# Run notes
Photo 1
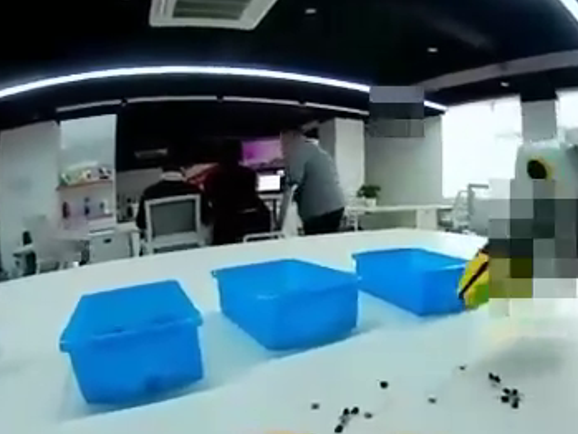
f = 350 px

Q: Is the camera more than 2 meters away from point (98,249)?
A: Yes.
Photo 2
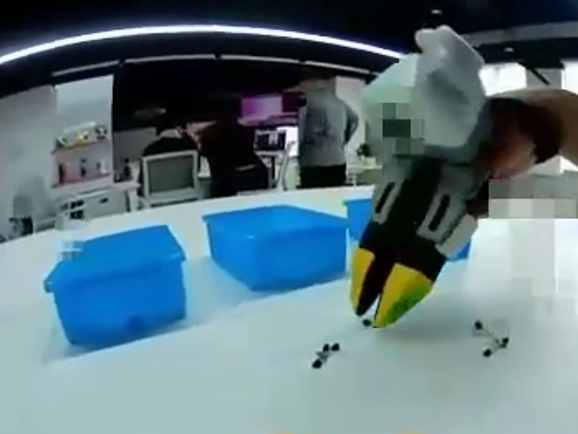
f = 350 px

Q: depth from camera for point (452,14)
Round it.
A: ~3.1 meters.
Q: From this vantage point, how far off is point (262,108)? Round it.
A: ~3.3 meters.
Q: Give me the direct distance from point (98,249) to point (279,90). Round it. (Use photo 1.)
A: ~3.3 meters.
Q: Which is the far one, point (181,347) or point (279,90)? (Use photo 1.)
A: Point (279,90).
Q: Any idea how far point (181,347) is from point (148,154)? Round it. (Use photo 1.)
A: ~4.9 meters.
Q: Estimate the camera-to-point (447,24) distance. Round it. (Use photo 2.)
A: ~3.4 meters.
